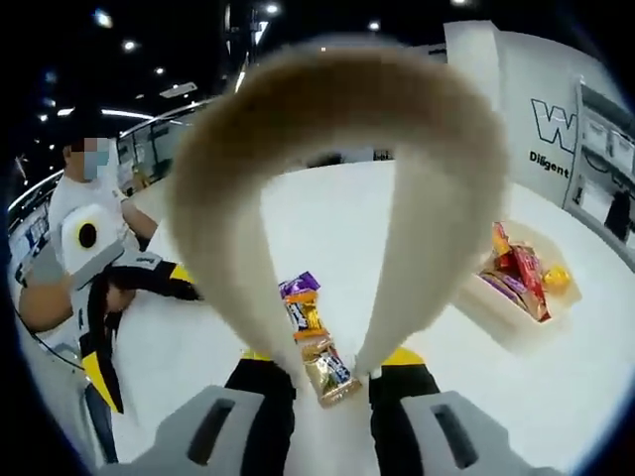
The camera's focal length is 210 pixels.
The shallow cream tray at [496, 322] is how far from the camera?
About 13.9 cm from the camera.
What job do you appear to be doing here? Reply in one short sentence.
I seem to be picking up wrapped snacks from a white table, likely to put them in the container.
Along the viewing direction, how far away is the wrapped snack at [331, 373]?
Roughly 11.7 cm.
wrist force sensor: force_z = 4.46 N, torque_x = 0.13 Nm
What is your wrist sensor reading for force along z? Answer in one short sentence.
My wrist sensor reads a z force of 4.46 N.
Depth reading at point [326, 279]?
About 20.4 cm.
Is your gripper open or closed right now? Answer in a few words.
Open, at least partly
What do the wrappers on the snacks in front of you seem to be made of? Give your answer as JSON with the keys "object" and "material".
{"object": "snack wrappers", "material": "plastic film"}
